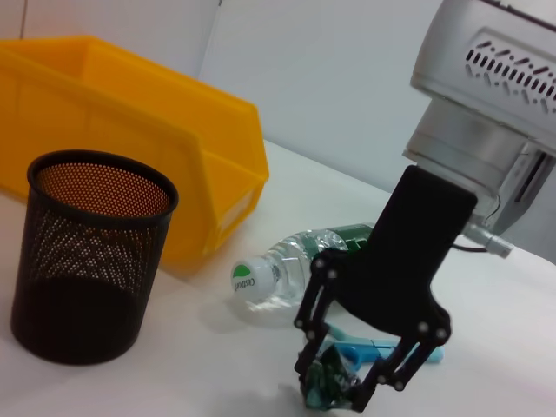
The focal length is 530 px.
Prompt: Along whichever side is longest, how long is the pen holder?
[a] 5.1 inches [b] 7.9 inches
Response: a

Prompt: what is distance of the bottle to the camera
[a] 4.1 inches [b] 16.3 inches [c] 2.0 inches [d] 8.2 inches
Response: b

Prompt: Please compute the straight-line distance between the bottle at pixel (295, 261) and the pen holder at pixel (87, 261).
[a] 6.8 inches [b] 2.8 inches [c] 4.4 inches [d] 10.7 inches
Response: a

